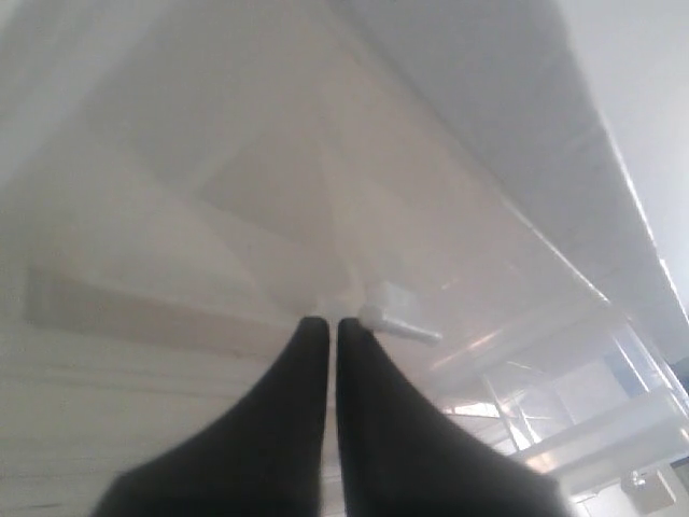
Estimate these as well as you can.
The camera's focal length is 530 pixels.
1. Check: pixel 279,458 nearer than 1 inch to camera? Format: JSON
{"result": false}
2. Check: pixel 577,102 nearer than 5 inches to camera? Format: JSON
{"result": true}
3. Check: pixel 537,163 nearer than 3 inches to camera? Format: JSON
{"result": false}
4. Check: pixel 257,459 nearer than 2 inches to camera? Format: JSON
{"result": false}
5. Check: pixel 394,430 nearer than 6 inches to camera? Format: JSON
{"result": true}
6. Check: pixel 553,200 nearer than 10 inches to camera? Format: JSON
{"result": true}
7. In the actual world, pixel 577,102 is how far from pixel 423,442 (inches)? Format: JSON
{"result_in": 2.0}
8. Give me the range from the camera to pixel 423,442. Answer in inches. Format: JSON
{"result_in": 2.7}
